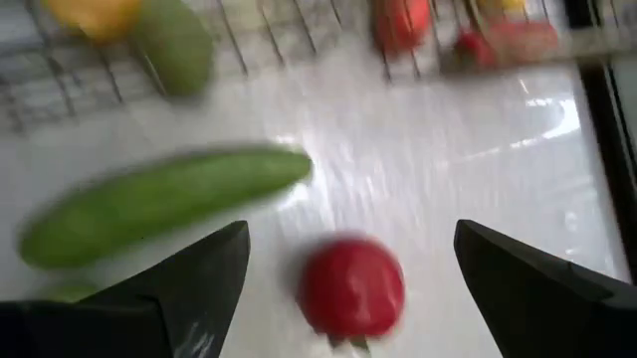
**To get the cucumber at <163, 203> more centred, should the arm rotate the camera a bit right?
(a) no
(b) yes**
(a) no

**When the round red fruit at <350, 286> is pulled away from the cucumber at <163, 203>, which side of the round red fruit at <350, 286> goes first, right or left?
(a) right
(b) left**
(a) right

